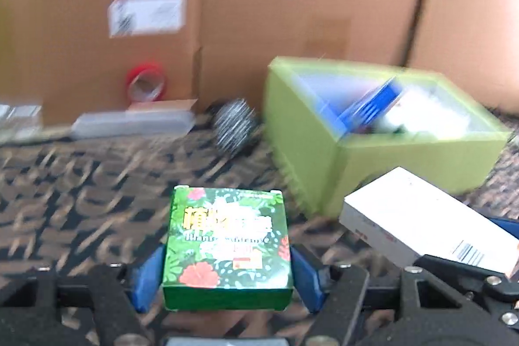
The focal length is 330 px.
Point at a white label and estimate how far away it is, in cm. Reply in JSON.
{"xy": [153, 14], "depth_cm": 32.6}
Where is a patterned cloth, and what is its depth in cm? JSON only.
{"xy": [71, 207], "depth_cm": 26.5}
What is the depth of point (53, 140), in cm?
34.2
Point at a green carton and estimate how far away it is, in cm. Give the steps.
Position in the image: (228, 254)
Endpoints: (166, 247), (289, 250)
Size in pixels = √((289 − 166)² + (250 − 247)²) = 123 px
True size ≈ 5.3 cm
Distance = focal length × true size / size in pixels = 330 × 5.3 / 123 = 14.2 cm
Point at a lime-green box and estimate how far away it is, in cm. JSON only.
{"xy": [323, 166], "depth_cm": 25.8}
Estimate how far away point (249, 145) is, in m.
0.371
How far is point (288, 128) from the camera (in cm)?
32.0
